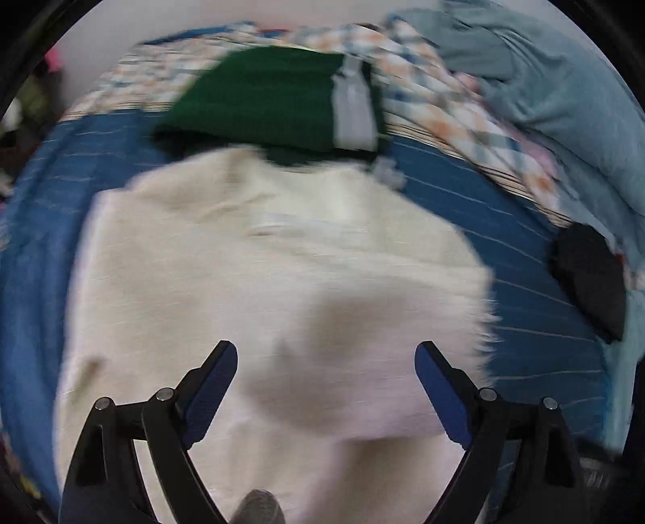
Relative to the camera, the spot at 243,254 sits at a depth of 28.1cm.
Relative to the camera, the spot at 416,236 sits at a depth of 32.0cm.
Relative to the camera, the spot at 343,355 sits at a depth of 25.9cm.
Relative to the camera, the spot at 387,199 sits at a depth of 32.4cm.
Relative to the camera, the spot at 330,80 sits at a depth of 31.6cm.
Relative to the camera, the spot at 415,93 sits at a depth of 41.3cm.
